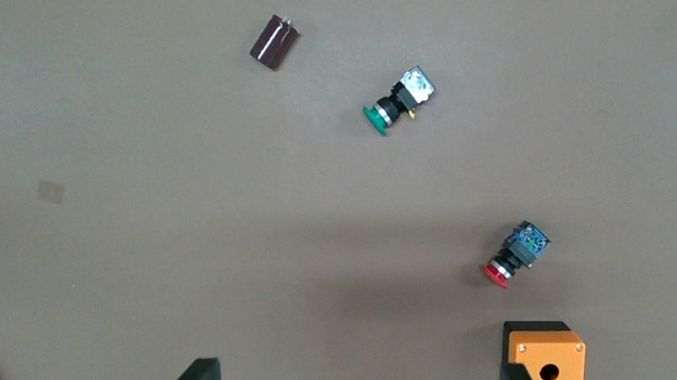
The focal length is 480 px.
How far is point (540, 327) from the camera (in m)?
0.569
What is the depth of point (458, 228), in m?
0.567
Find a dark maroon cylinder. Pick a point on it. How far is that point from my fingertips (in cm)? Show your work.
Where the fingertips would meet: at (364, 372), depth ≈ 16.4 cm
Dark maroon cylinder: at (279, 34), depth ≈ 51.0 cm
Ahead = object depth - fingertip depth = 51.0 - 16.4 = 34.6 cm
Right of the fingertips ≈ -11.5 cm
Down from the fingertips ≈ -23.7 cm
Distance = sqrt(ahead^2 + right^2 + down^2) = sqrt(34.6^2 + (-11.5)^2 + (-23.7)^2) = 43.5 cm
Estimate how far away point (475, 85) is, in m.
0.544
